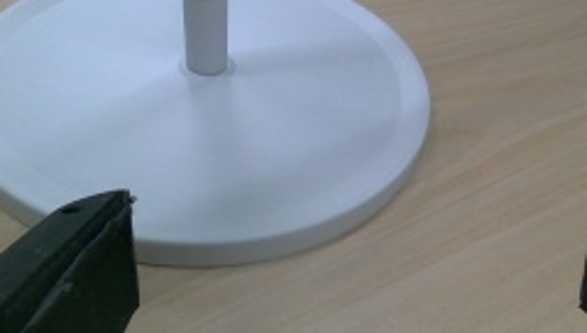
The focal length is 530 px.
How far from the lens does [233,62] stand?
0.251 m

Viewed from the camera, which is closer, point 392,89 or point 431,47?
point 392,89

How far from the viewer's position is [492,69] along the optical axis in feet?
0.955

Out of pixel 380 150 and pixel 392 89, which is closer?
pixel 380 150

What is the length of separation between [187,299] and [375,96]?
0.414 ft

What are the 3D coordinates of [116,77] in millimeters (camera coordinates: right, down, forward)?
(-77, -39, 235)

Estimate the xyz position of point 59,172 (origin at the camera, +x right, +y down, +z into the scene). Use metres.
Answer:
(-0.084, 0.002, 0.192)

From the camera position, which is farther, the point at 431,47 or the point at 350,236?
the point at 431,47

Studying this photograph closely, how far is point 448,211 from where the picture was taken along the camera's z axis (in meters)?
0.213

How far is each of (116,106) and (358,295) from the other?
124 mm

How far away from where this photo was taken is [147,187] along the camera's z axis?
0.631ft

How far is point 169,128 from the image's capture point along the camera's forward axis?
21.5 cm

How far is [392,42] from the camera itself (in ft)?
0.910

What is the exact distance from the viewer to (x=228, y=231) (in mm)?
182

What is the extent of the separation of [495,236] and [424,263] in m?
0.035

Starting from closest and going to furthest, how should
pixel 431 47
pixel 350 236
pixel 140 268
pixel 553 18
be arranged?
pixel 140 268 → pixel 350 236 → pixel 431 47 → pixel 553 18

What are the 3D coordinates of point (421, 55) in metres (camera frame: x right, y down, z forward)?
(0.071, -0.061, 0.291)

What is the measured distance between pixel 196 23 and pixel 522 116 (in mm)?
164

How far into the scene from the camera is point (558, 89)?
0.285m

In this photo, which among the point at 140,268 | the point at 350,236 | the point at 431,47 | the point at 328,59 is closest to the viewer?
the point at 140,268

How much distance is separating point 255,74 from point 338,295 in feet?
0.372

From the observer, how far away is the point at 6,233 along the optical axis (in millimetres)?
184
